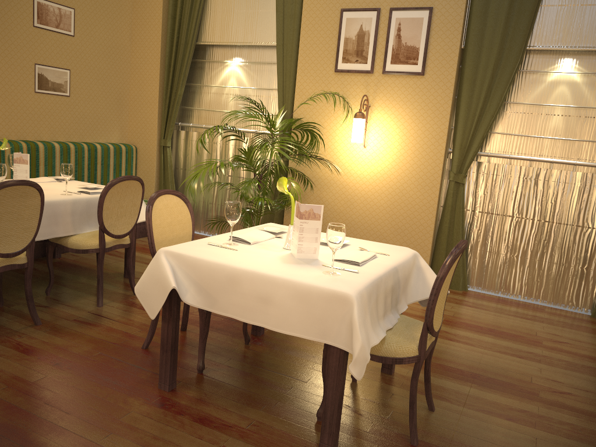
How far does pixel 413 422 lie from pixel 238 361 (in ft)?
3.69

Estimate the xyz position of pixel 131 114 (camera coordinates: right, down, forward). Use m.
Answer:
(-2.11, -1.39, 6.57)

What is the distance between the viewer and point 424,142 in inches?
196

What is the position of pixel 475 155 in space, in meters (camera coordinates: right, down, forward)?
(1.67, -0.64, 4.85)

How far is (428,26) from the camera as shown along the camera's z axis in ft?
15.8

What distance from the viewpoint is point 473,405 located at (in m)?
2.81

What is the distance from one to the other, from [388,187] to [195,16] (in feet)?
10.0

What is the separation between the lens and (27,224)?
3.15 metres

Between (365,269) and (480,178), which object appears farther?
(480,178)

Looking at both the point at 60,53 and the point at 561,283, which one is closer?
the point at 561,283

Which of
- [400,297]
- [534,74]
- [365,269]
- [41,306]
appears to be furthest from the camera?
[534,74]

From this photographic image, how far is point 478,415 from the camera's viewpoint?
8.90ft

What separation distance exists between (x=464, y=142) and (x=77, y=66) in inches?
168

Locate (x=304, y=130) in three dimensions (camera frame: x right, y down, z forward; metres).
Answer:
(0.06, -0.88, 4.85)

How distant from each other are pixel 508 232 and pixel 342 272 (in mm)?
3117

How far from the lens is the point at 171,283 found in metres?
2.34

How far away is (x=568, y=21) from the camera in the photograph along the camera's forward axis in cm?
445

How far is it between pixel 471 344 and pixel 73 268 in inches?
133

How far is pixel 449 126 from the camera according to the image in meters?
4.93

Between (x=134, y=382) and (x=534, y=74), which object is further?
(x=534, y=74)

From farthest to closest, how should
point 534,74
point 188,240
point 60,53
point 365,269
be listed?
1. point 60,53
2. point 534,74
3. point 188,240
4. point 365,269

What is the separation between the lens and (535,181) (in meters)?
4.77

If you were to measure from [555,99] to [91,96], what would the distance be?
494 cm
